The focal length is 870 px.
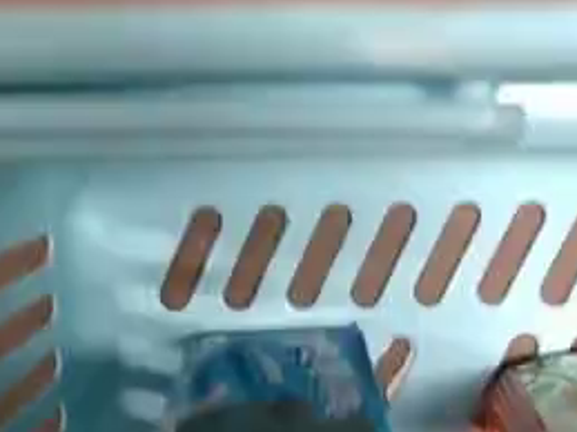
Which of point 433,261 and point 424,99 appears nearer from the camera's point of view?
point 424,99

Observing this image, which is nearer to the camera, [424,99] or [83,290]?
[424,99]

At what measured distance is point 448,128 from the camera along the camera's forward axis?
11.8 centimetres

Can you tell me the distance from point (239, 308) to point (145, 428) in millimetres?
56

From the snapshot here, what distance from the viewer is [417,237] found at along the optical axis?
291mm

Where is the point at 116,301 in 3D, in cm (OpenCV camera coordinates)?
(-5.9, 3.0, 29.6)

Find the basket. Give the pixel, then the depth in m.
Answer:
(261, 54), 0.110 m

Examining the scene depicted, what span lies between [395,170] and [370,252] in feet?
0.095

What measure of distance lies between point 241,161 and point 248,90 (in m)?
0.174

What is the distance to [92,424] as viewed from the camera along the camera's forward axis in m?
0.298

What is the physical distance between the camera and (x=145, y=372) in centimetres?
30.1

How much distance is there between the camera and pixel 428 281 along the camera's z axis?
29.4cm

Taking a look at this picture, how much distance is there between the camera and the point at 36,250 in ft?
0.869

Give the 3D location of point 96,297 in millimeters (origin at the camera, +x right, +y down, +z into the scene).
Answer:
(-65, 28, 293)

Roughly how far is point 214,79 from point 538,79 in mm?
42

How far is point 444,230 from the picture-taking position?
0.954 feet

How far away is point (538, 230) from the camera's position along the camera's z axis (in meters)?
0.290
